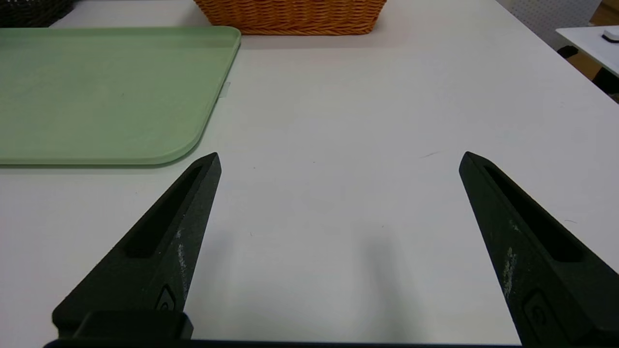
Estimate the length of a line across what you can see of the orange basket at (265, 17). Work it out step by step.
Actual span ≈ 23.1 cm
Edge pixels: (207, 17), (377, 17)
Apparent span = 377 − 207 = 170 px
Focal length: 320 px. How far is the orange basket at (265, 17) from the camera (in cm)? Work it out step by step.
Depth = focal length × actual span / apparent span = 320 × 23.1 / 170 = 43.5 cm
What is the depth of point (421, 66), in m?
0.376
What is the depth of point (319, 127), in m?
0.291
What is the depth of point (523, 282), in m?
0.085
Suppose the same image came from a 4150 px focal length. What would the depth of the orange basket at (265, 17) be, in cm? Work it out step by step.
Depth = focal length × actual span / apparent span = 4150 × 23.1 / 170 = 563.9 cm
